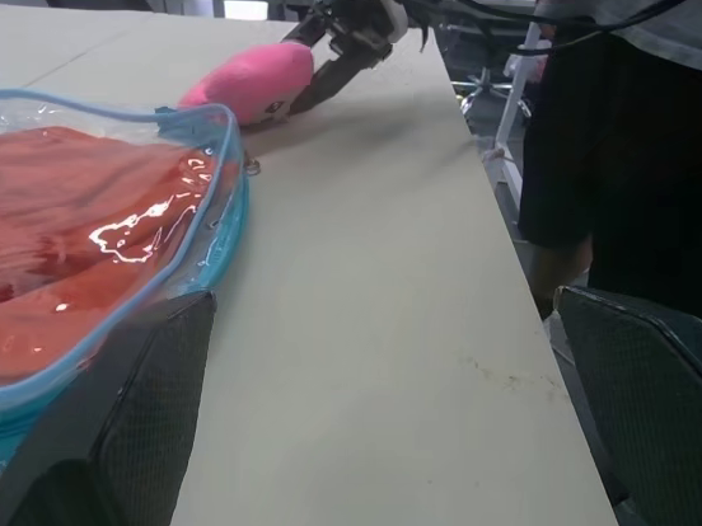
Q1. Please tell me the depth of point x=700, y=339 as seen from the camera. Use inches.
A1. 2.8in.

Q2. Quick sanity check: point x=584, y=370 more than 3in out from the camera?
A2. Yes.

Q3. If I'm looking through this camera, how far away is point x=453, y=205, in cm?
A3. 30.9cm.

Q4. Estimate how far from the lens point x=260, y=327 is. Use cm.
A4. 20.6cm.

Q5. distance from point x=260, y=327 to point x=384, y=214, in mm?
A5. 117mm.

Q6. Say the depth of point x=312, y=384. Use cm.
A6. 18.6cm.

